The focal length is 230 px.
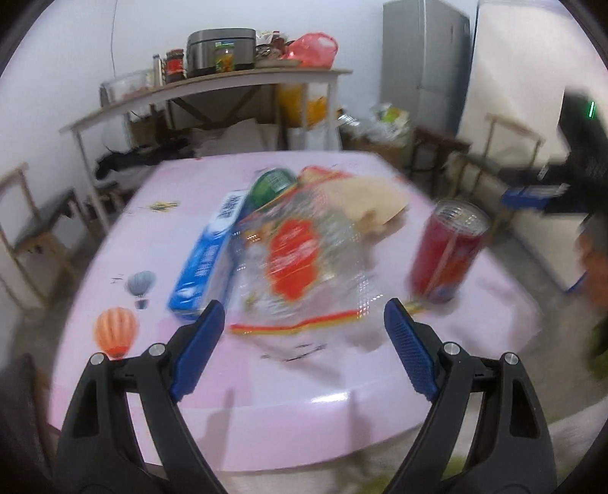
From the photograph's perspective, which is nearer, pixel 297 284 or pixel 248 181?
pixel 297 284

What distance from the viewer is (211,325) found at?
0.303 ft

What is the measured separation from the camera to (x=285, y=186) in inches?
9.96

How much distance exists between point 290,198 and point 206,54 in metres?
0.759

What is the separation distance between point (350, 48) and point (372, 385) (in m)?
2.353

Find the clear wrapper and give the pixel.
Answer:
(304, 266)

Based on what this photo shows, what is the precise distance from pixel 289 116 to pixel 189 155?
2.946ft

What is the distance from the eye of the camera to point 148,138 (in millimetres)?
1205

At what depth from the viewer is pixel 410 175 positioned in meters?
1.567

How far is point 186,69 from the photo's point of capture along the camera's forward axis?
0.582 m

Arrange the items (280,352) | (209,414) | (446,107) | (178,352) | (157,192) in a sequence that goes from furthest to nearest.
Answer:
(446,107), (157,192), (280,352), (209,414), (178,352)

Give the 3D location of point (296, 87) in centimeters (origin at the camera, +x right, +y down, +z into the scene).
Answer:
(-6.8, -113.8, 145.3)

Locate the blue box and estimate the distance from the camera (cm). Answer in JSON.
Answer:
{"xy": [207, 266], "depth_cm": 20.3}

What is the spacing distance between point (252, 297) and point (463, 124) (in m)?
2.031

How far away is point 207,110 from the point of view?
4.638ft

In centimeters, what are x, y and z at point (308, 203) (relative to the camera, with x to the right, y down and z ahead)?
(0.2, -3.5, 20.9)

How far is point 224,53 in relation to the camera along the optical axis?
0.543 meters

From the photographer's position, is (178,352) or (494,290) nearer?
(178,352)

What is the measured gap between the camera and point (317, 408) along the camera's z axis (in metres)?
0.147
